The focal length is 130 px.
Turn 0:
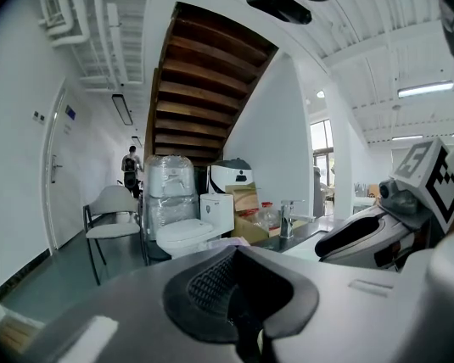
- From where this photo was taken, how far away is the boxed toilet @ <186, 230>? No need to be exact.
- Estimated at 0.9 m.
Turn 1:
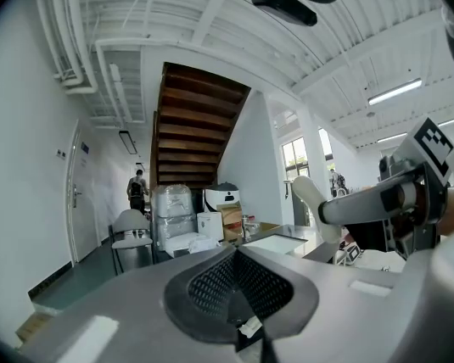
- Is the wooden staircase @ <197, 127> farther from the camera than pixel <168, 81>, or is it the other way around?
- That's the wooden staircase @ <197, 127>.
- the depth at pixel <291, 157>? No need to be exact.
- I'd estimate 6.7 m.
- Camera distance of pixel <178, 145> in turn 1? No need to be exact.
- The camera is 2.1 m from pixel <178, 145> in turn 1.
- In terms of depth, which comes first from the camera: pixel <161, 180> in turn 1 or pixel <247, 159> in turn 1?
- It's pixel <247, 159> in turn 1.
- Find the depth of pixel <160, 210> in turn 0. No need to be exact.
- It's roughly 1.2 m from the lens.
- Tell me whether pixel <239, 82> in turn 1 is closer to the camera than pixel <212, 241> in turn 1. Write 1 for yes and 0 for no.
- 0
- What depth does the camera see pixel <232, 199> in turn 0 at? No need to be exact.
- Its depth is about 1.2 m.
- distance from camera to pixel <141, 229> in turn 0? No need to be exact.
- Pixel <141, 229> in turn 0 sits about 1.0 m away.
